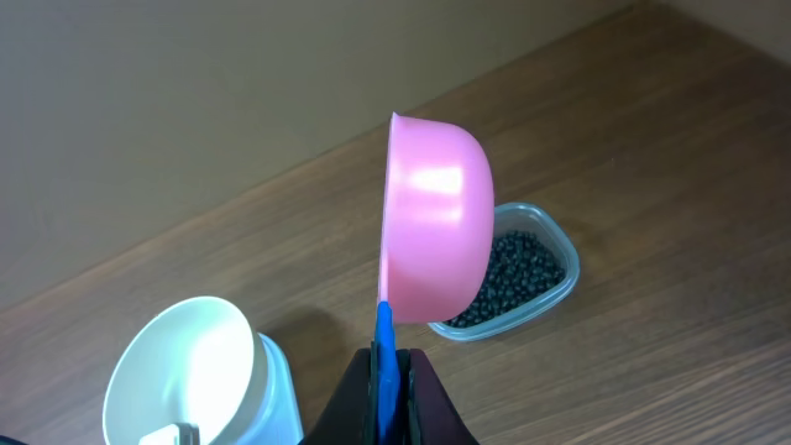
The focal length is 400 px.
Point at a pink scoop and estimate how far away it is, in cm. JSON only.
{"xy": [433, 223], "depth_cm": 10.7}
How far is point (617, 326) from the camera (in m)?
0.406
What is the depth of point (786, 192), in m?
0.431
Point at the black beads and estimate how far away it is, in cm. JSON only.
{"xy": [519, 278], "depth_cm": 40.7}
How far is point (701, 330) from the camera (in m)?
0.383
